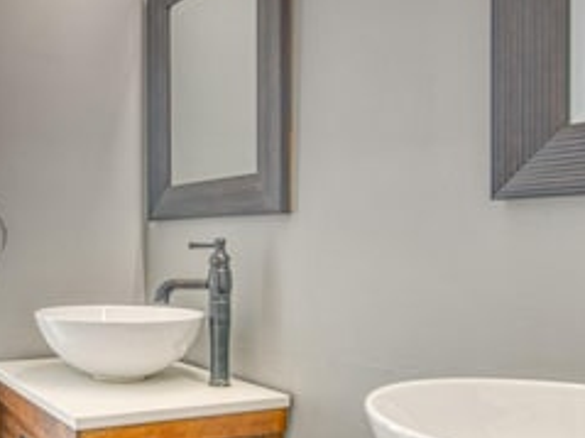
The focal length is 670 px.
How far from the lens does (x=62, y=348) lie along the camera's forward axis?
4.64 feet

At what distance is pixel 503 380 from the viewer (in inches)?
39.8

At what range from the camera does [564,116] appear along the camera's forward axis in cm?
107

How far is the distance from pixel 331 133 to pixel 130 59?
0.85 m

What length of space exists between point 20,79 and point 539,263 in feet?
4.44

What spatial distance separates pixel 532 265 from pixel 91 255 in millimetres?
1193

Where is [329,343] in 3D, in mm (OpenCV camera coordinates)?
(58, 252, 1390)

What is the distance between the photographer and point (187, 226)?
5.97 ft

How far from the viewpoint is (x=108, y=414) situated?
119 cm

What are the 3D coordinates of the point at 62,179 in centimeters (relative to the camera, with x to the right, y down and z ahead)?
(-66, -12, 182)

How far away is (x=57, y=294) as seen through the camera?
179cm

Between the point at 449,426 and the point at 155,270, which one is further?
the point at 155,270

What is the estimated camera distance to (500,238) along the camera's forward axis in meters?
1.13

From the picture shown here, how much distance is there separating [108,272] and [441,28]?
1.11 metres

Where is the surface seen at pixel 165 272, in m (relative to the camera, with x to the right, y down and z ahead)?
(-0.38, 0.16, 1.91)

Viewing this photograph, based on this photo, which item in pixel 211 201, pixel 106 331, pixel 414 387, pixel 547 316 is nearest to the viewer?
pixel 414 387

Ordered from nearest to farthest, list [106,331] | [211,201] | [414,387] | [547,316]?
[414,387] → [547,316] → [106,331] → [211,201]

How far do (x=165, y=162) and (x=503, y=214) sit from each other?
1.02m

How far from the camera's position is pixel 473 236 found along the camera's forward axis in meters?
1.17

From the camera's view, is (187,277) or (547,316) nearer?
(547,316)

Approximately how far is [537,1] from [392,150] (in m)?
0.31

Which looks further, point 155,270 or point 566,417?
point 155,270

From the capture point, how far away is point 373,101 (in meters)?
1.34
